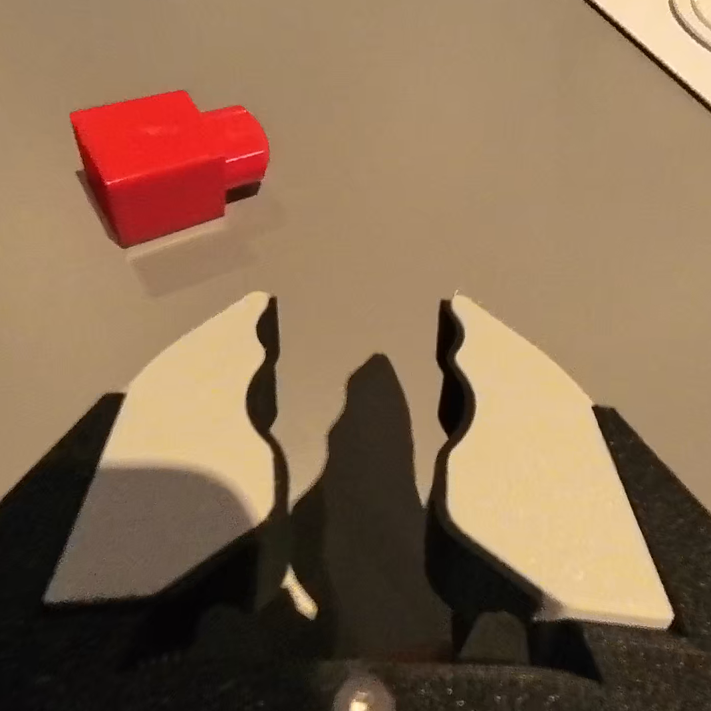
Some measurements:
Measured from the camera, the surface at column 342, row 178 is 8.6 in away.
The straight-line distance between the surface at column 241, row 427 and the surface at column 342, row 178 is 6.2 in.
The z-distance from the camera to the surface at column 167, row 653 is 2.7 in.
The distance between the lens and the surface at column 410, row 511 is 6.5 in.
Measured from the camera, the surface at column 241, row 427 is 3.3 in away.
